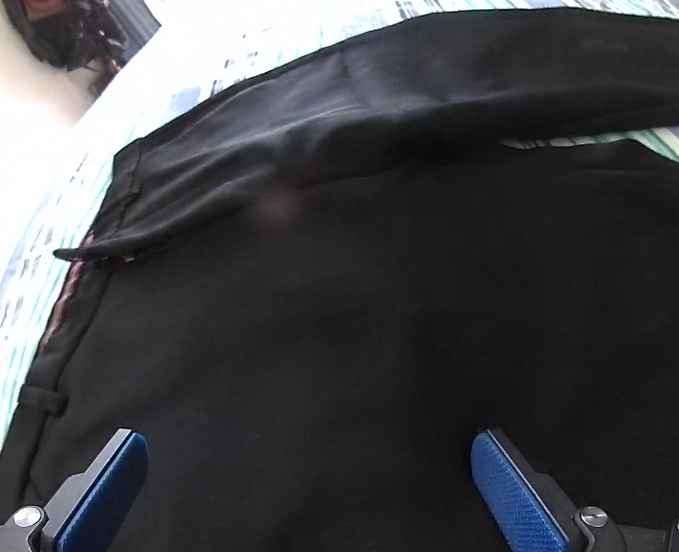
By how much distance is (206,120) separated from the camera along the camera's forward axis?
25.8 cm

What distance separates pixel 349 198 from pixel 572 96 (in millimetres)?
132

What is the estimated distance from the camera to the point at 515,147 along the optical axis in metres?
0.142

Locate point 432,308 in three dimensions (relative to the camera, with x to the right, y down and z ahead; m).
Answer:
(0.027, 0.009, 0.112)

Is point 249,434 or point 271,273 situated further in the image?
point 271,273

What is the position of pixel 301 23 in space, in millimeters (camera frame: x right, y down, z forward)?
(-35, -286, 372)

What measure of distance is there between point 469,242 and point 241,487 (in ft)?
0.337

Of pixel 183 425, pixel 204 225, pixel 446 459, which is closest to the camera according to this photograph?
pixel 446 459

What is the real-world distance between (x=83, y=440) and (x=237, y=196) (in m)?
0.125

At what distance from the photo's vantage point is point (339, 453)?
0.096 metres

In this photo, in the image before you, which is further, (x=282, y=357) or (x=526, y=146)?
(x=526, y=146)

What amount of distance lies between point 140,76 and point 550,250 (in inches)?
24.26

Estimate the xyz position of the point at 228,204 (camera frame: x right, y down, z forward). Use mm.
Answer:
(-48, -32, 165)

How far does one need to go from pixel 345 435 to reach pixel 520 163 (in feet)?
0.383

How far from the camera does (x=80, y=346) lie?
15.8 cm

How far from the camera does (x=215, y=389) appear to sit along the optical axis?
0.119 metres

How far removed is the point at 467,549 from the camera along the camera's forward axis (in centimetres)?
7.6

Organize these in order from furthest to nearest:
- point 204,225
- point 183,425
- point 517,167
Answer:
point 204,225
point 517,167
point 183,425

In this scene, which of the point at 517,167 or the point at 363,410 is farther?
the point at 517,167

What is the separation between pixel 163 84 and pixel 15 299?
307 millimetres

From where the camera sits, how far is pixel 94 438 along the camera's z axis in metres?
0.124

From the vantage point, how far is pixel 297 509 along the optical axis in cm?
9.0

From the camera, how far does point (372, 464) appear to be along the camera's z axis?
9.3cm
